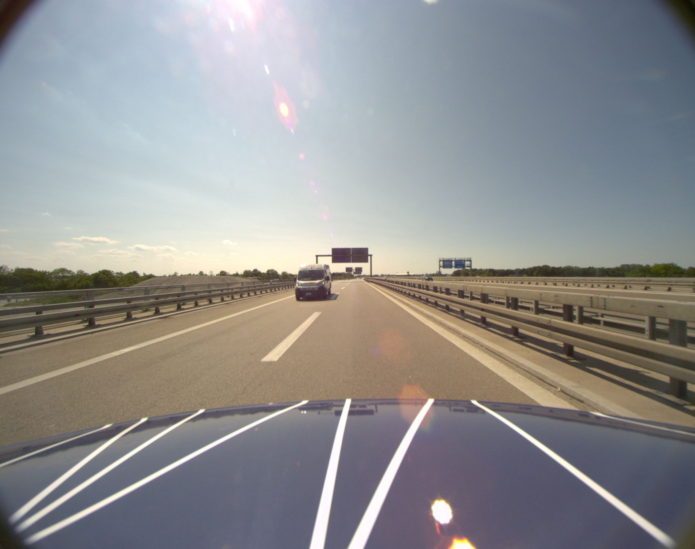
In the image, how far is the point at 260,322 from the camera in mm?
9182

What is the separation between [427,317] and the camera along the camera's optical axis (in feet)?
28.7

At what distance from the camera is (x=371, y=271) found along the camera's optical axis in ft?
216

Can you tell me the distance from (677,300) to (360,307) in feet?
57.8

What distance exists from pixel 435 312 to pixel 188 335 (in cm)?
871

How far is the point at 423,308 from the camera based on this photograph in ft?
35.5

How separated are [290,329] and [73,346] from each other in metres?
5.67

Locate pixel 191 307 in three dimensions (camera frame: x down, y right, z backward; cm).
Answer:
(167, -864, -1336)

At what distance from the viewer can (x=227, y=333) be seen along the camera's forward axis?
754cm

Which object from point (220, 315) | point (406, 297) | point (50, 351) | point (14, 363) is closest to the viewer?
point (14, 363)

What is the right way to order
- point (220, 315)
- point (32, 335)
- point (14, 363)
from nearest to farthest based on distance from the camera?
point (14, 363) < point (32, 335) < point (220, 315)

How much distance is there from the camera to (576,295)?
17.1m

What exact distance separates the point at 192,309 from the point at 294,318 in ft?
22.4

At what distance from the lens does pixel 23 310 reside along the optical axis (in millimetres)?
7176

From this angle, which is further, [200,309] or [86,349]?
[200,309]

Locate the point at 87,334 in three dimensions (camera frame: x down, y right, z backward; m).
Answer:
(1.77, -8.10, -7.56)

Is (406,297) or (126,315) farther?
(406,297)

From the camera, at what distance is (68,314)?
8305 mm

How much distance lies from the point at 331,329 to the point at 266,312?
5288 millimetres

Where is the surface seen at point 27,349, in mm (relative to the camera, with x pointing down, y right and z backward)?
(1785, -7912, -6015)

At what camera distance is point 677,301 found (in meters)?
13.1

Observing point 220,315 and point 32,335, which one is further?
point 220,315

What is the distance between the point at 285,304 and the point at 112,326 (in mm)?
7590
